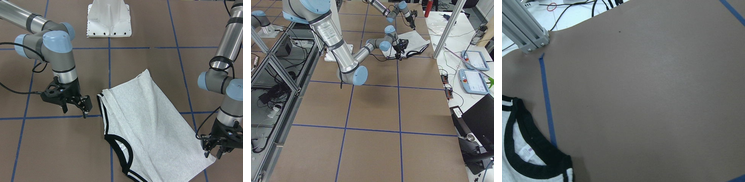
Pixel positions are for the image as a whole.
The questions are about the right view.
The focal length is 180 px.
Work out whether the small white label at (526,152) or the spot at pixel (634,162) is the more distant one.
the small white label at (526,152)
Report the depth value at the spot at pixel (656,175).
about 24.5 centimetres
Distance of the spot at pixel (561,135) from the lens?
about 30.5 centimetres
